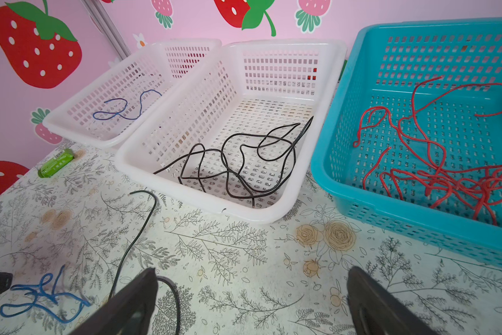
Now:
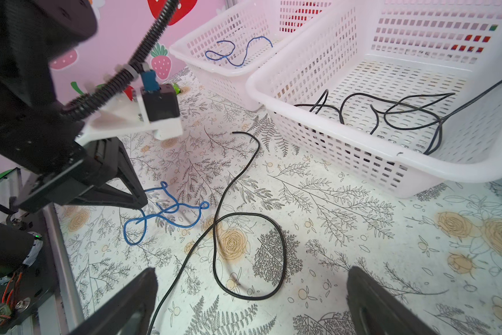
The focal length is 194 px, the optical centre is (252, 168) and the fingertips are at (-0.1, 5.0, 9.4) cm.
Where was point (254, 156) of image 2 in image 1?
[151, 215]
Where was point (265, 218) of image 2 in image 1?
[161, 280]
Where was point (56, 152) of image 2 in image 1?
out of view
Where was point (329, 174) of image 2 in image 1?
[218, 215]
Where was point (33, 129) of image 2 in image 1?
out of view
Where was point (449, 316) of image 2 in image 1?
[304, 319]
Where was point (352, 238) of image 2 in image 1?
[236, 274]
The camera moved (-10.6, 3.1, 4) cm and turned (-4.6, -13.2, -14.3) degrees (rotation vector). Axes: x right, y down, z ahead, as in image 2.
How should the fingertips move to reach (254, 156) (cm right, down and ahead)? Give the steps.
Same point in image 1: (151, 215)
Lens distortion: small
With the camera's turn undone = (151, 215) rotated by (4.6, 13.2, 14.3) degrees = (197, 177)
Shift in x = 197 - 254 = -57 px
Pixels from centre = 197 - 252 = -55 px
Depth = (focal length * move right - pixels from centre * move ahead) / shift = (194 * (-10.6) - (-55) * 4) / (-57) = (-2056.4 - (-220)) / (-57) = -1836.4 / (-57) = 32.2 cm
Right of the camera ~ 0.4 cm
Down from the camera ~ -1.8 cm
Offset = (right, down, depth) - fingertips = (0.4, -1.8, 32.2) - (-0.1, 5.0, 9.4) = (0.5, -6.8, 22.8) cm
Between the fingers? no
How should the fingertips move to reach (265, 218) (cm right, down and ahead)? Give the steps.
Same point in image 1: (161, 280)
Lens distortion: small
With the camera's turn undone = (161, 280) rotated by (4.6, 13.2, 14.3) degrees = (193, 234)
Shift in x = 193 - 265 = -72 px
Pixels from centre = 193 - 252 = -59 px
Depth = (focal length * move right - pixels from centre * move ahead) / shift = (194 * (-10.6) - (-59) * 4) / (-72) = (-2056.4 - (-236)) / (-72) = -1820.4 / (-72) = 25.3 cm
Right of the camera ~ 1.8 cm
Down from the camera ~ 6.1 cm
Offset = (right, down, depth) - fingertips = (1.8, 6.1, 25.3) - (-0.1, 5.0, 9.4) = (1.9, 1.1, 15.9) cm
Between the fingers? no
